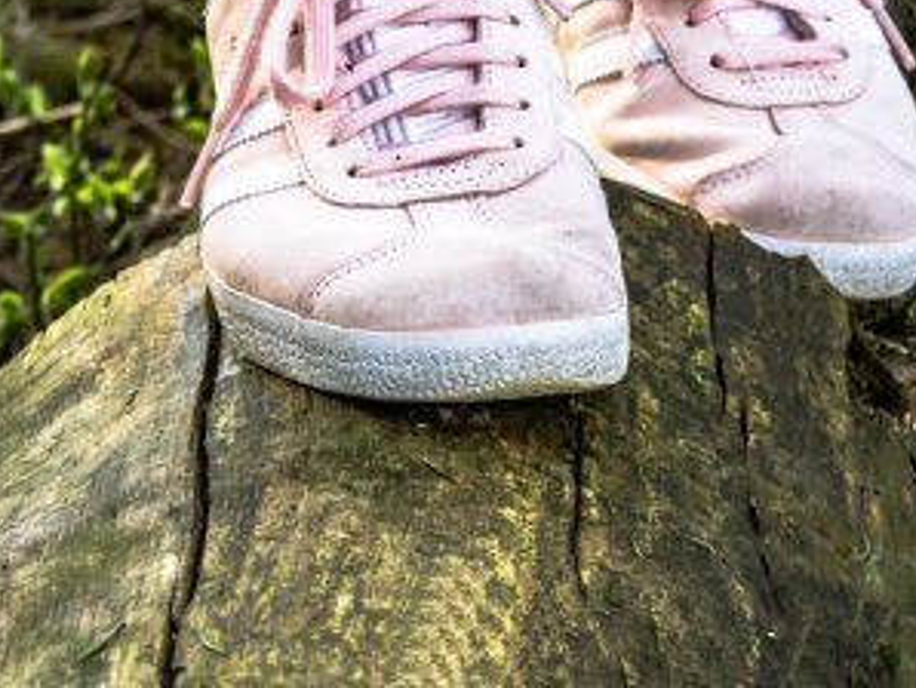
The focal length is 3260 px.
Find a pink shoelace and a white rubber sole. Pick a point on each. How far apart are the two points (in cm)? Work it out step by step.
Pink shoelace: at (434, 13), depth ≈ 80.3 cm
White rubber sole: at (428, 354), depth ≈ 74.8 cm
Gap across the image ≈ 8.0 cm
Depth gap = 80.3 − 74.8 = 5.5 cm
Distance = √(gap across the image² + depth gap²) = √(8.0² + 5.5²) = 9.7 cm
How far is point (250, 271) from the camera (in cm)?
77.6
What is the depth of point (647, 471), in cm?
74.5
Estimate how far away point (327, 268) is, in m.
0.767
